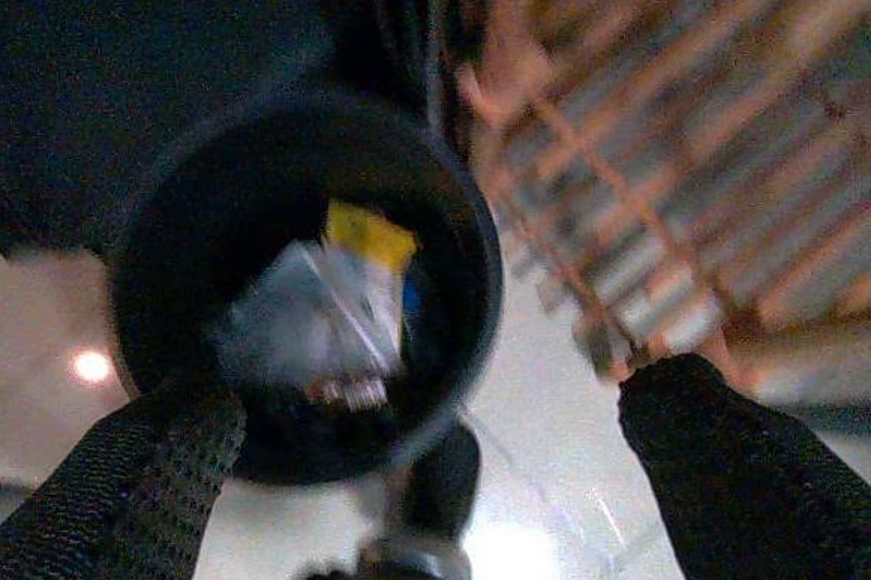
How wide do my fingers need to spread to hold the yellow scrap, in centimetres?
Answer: 3.3 cm
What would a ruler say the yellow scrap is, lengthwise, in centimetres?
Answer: 7.1 cm
